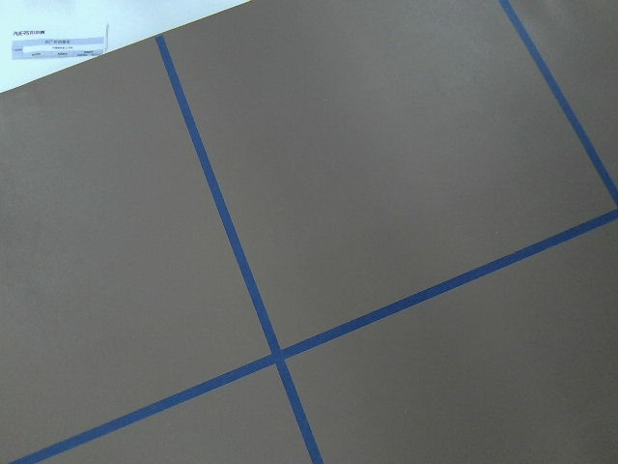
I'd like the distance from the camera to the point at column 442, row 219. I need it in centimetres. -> Roughly 48.5 centimetres
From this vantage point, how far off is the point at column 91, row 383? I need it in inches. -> Roughly 18.0 inches
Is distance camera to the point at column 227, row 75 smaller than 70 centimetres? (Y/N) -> Y
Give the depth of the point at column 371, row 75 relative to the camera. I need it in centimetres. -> Roughly 52.2 centimetres
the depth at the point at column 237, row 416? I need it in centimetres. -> Roughly 44.8 centimetres
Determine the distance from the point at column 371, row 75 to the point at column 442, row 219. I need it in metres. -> Roughly 0.187 metres
